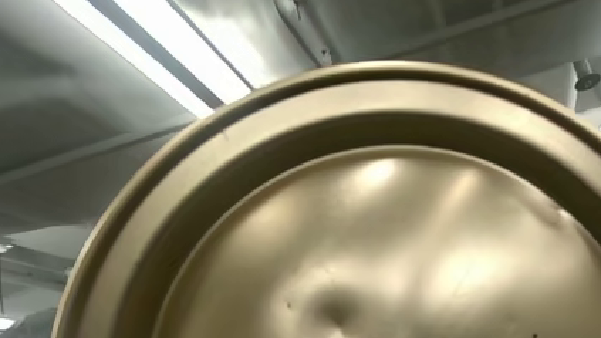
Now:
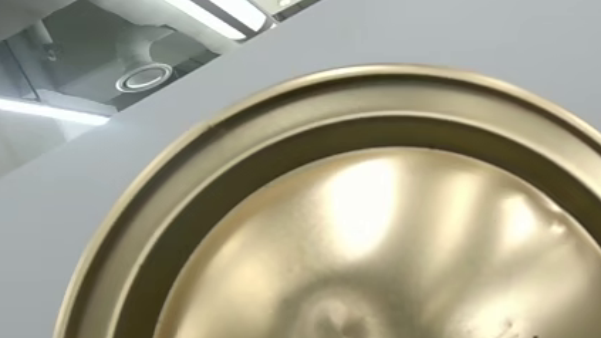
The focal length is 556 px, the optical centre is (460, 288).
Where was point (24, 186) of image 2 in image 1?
hidden
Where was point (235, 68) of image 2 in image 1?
hidden
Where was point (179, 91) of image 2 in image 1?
hidden
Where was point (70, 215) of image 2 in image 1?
out of view
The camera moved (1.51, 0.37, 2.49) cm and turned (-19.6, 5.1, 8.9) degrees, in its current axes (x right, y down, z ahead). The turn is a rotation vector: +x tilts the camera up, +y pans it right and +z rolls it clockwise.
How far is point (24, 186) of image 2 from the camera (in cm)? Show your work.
Same point in image 1: hidden, so can't triangulate
Depth by eye ~ 44.4 cm
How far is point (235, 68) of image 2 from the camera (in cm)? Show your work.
Same point in image 1: hidden, so can't triangulate
Depth by eye ~ 41.4 cm
